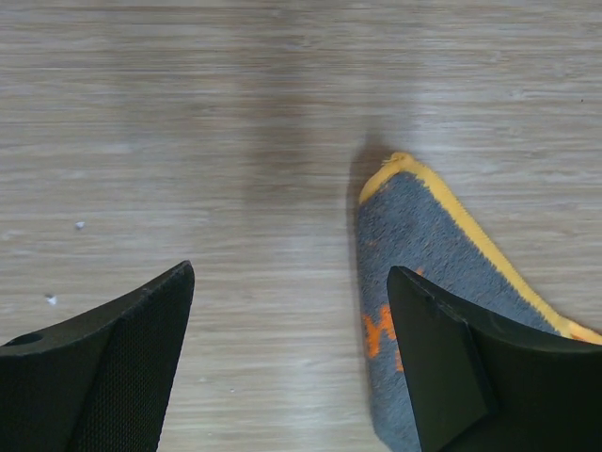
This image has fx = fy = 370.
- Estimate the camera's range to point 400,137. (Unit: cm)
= 17.9
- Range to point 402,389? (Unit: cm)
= 23.2
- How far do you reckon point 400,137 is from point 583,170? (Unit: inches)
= 3.9
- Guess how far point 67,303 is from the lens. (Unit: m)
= 0.207
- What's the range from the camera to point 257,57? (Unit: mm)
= 164
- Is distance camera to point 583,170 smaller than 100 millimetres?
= Nope.
